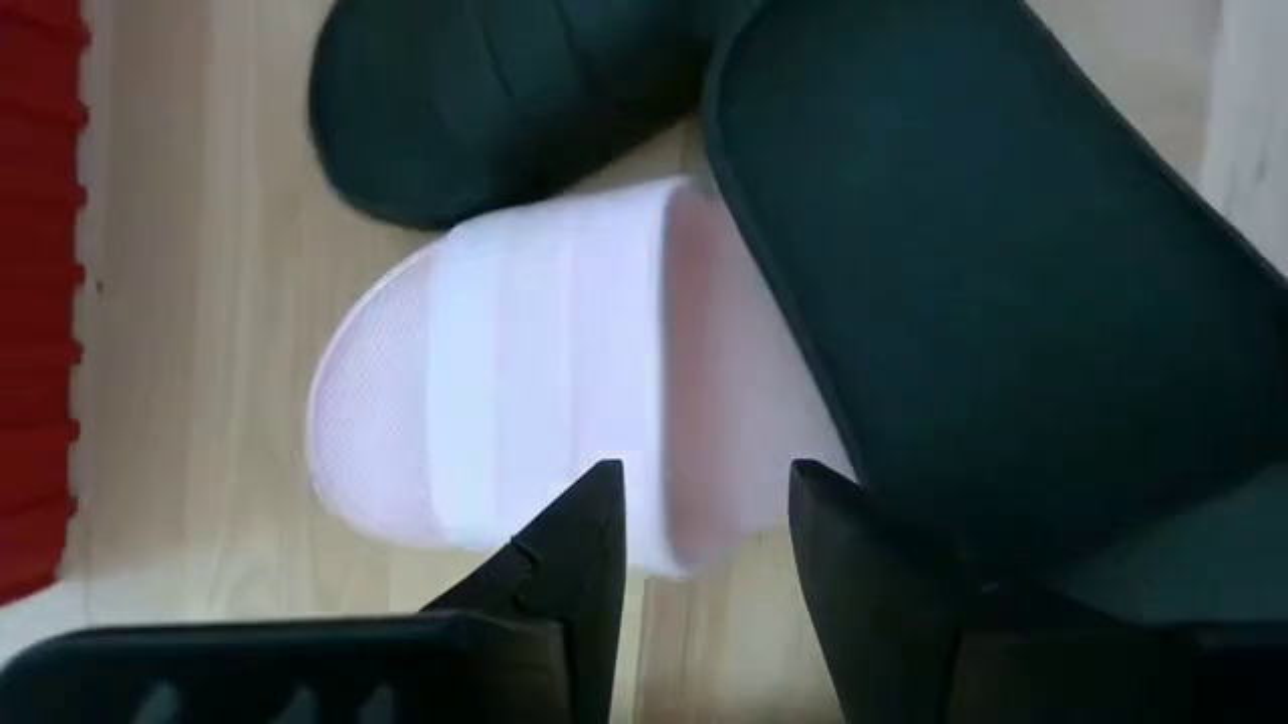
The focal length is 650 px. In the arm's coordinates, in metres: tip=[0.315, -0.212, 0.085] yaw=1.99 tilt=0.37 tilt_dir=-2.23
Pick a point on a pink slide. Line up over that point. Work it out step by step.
Pink slide: pixel (570, 340)
Where the gripper would land: (729, 443)
Offset right in the picture ≈ -0.038 m
Offset up in the picture ≈ 0.026 m
Picture right, in the arm's axes = (cos(yaw), sin(yaw)) = (cos(1.99), sin(1.99)) = (-0.407, 0.913)
Picture up, in the arm's axes = (-sin(yaw), cos(yaw)) = (-0.913, -0.407)
Move = offset right × picture right + offset up × picture up = -0.038 × (-0.407, 0.913) + 0.026 × (-0.913, -0.407) = (-0.008, -0.045) m
Goal = tip + move = (0.315, -0.212) + (-0.008, -0.045) = (0.307, -0.257) m
Length of the move = √((-0.008)² + (-0.045)²) = 0.046 m
Lined up before the move (within 0.02 m)? 0.046 ≥ 0.02, so no
